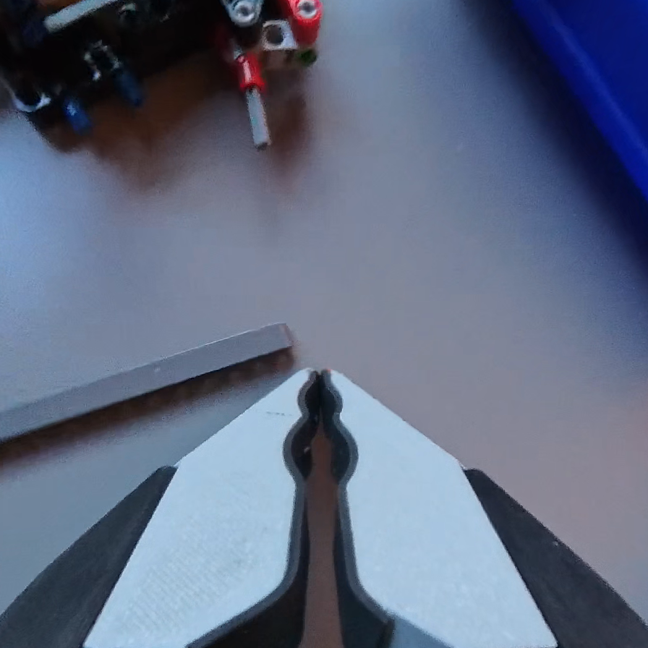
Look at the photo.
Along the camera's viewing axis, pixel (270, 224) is 162 mm out.
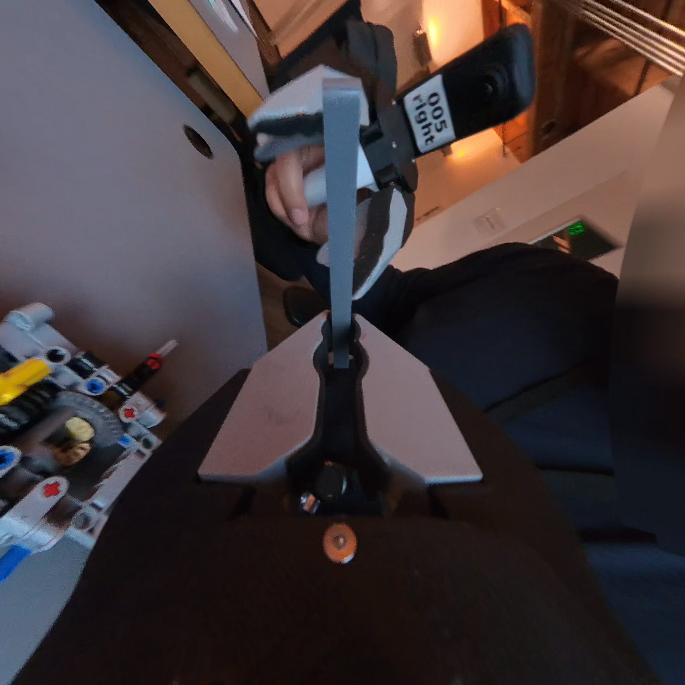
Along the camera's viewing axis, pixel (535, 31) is 3145 mm out.
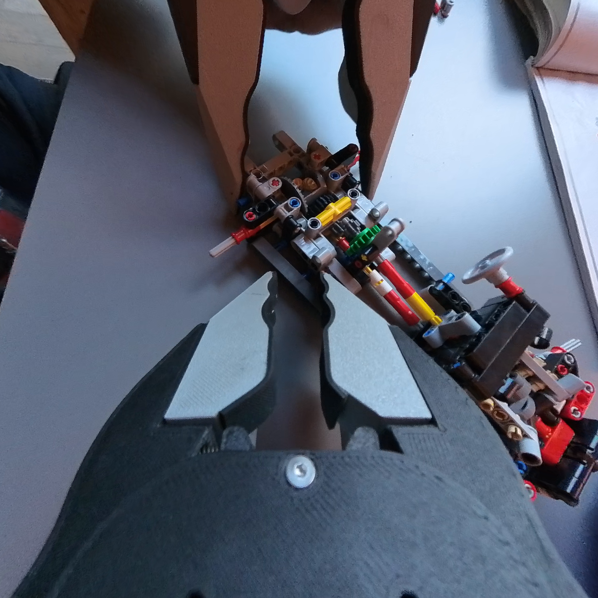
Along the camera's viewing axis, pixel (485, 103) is 210 mm out.
